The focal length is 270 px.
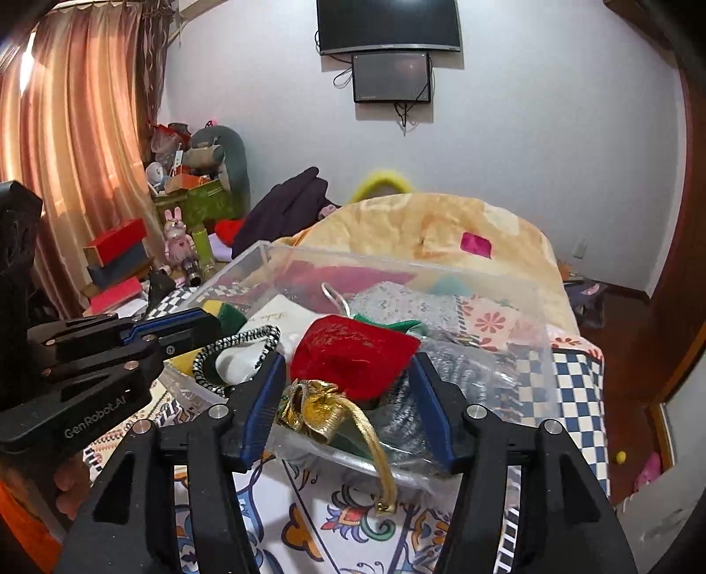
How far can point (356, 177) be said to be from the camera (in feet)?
4.83

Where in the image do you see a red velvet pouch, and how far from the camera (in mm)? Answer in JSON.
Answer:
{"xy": [353, 362], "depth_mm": 125}

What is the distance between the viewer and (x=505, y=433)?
0.06 metres

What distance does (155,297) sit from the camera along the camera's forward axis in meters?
0.62

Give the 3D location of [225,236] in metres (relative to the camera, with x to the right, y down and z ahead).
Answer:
(-0.505, -0.237, 1.063)

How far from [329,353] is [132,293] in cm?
89.5

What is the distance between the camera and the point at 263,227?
823mm

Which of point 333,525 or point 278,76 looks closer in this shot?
point 333,525

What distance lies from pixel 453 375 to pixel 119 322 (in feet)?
0.65

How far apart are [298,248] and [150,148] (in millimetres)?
2067

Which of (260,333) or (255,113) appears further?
(255,113)

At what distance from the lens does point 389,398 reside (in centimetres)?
12.2

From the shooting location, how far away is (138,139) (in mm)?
1278

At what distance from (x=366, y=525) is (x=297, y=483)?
54mm

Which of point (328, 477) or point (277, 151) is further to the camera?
point (277, 151)

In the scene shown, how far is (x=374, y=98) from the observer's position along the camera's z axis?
1.12 meters

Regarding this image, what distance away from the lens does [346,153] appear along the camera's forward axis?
1406mm

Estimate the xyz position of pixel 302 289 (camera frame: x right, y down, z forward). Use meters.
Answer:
(-0.042, -0.003, 0.272)
